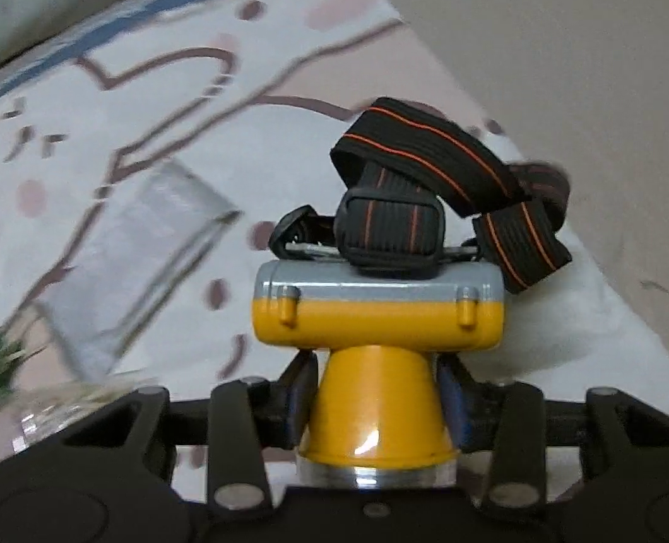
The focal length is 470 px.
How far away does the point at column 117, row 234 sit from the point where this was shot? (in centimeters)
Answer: Estimated at 28.5 cm.
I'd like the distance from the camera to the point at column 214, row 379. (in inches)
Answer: Roughly 9.8 in from the viewpoint.
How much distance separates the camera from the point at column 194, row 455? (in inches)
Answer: About 8.8 in from the camera.
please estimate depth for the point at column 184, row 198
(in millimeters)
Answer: Somewhere near 293 mm.
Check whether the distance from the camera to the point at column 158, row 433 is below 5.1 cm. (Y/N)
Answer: N
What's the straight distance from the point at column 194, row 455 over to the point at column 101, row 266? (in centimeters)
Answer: The distance is about 13.4 cm.
